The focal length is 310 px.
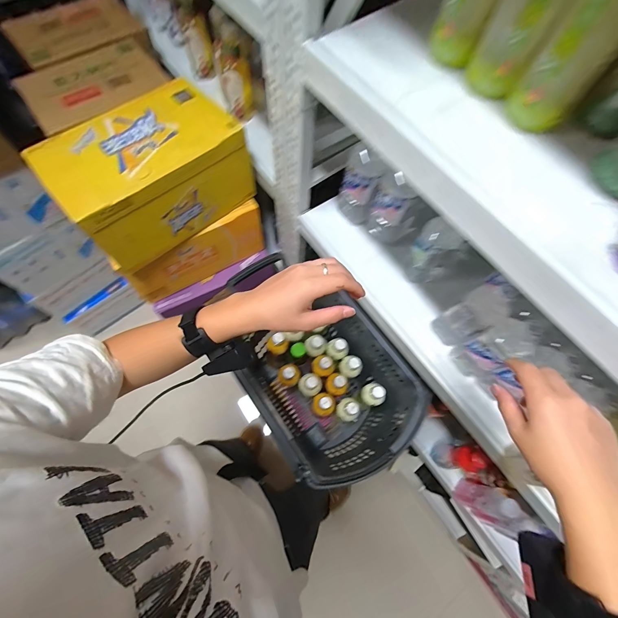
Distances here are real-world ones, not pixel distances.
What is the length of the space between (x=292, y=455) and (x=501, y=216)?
675mm

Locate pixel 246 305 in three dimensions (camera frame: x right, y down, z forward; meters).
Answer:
(-0.074, -0.004, 0.366)

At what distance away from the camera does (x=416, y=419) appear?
0.715 m

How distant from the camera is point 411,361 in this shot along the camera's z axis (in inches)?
29.99

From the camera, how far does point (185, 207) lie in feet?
2.428

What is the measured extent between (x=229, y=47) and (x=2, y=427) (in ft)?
2.988

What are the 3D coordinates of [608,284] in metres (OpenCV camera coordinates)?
(0.500, -0.040, 0.516)

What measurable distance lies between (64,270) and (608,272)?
1.596 meters

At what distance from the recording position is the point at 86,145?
0.660m

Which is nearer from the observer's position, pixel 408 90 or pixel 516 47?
pixel 516 47

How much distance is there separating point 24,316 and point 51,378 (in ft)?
4.899

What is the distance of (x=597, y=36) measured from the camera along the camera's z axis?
28.1 centimetres

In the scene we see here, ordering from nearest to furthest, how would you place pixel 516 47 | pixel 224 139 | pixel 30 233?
pixel 516 47
pixel 224 139
pixel 30 233

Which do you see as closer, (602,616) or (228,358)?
(602,616)

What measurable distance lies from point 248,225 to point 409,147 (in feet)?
1.582

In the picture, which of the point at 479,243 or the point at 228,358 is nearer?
the point at 228,358

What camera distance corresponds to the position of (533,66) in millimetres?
333

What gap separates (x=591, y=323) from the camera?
553mm

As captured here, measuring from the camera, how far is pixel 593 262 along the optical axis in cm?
54.2

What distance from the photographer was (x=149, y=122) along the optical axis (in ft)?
2.227

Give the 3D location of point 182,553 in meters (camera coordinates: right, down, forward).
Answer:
(-0.110, 0.213, 0.269)

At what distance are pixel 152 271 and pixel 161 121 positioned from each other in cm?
36.5

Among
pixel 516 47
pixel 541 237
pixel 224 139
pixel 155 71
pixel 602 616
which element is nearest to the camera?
pixel 602 616
